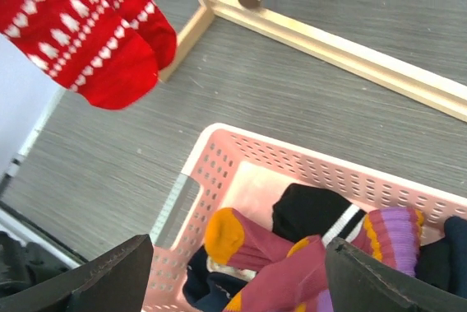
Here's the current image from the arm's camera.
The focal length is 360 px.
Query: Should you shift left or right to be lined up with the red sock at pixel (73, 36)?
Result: Left
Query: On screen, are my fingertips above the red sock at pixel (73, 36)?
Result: No
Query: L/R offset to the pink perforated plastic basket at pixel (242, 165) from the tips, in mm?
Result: 5 mm to the right
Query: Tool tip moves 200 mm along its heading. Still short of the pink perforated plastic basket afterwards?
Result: Yes
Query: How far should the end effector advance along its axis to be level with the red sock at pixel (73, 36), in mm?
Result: Roughly 202 mm
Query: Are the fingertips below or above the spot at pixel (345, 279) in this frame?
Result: Above
